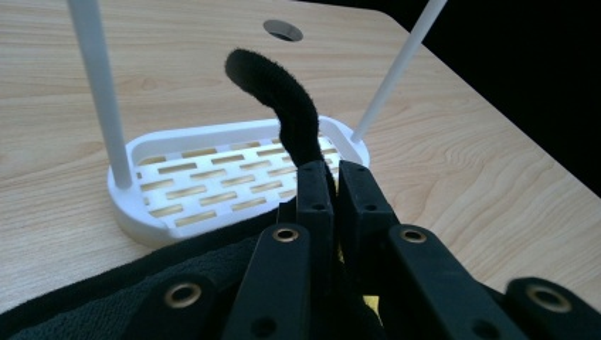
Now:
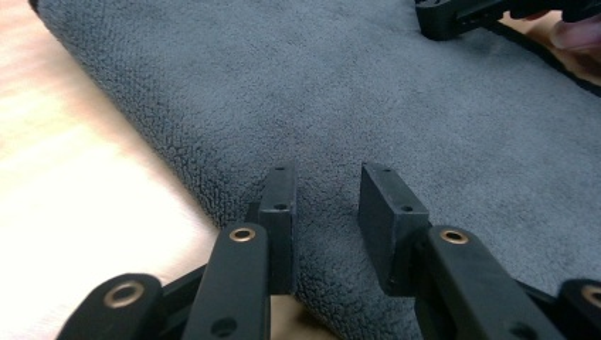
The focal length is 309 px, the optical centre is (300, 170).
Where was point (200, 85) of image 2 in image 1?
out of view
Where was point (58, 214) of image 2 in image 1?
out of view
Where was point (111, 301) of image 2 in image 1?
on the gripper
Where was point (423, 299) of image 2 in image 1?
on the gripper
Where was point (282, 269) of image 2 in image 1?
on the gripper
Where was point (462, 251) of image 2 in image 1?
on the gripper
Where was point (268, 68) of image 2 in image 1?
out of view
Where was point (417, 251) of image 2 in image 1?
on the gripper
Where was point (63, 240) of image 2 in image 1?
out of view
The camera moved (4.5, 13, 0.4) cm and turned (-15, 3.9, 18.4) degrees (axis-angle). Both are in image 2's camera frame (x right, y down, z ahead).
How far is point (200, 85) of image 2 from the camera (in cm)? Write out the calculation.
Same point in image 1: out of view, so can't triangulate
Depth by eye ≈ 11.0 cm
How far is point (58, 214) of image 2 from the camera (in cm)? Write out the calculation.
Same point in image 1: out of view, so can't triangulate
Depth by eye ≈ 10.2 cm
